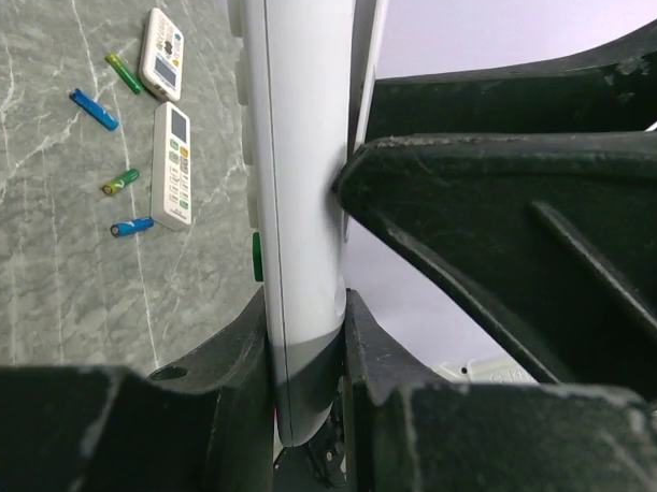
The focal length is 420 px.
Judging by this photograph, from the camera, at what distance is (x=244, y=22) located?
0.211 ft

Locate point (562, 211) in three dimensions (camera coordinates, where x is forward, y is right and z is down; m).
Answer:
(0.076, 0.043, -0.006)

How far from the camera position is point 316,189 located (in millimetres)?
78

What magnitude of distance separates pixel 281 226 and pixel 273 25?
35mm

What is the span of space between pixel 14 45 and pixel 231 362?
1.262 feet

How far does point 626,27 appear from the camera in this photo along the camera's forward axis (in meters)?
0.638

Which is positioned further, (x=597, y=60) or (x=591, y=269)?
(x=597, y=60)

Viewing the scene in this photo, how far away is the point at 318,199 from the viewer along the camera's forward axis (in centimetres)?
7.9

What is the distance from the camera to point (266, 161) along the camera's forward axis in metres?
0.075

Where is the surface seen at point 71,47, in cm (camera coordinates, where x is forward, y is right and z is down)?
(38.6, -23.7, -18.3)

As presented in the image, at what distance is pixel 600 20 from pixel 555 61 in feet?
2.327

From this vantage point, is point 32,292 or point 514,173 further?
point 32,292

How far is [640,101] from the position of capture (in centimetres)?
10.8

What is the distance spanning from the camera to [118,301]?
1.090 feet

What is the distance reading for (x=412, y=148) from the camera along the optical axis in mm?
74

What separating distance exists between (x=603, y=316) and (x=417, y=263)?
4.3cm

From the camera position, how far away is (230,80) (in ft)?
2.231

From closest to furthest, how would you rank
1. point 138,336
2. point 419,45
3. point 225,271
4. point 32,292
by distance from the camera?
point 32,292 < point 138,336 < point 225,271 < point 419,45

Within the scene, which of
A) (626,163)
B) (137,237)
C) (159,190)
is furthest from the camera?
(159,190)

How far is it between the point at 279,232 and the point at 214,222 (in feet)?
1.405

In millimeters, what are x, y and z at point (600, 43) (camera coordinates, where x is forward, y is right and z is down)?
(650, 427, -318)

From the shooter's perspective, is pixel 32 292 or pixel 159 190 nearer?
pixel 32 292

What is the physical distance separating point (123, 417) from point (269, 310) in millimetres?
61
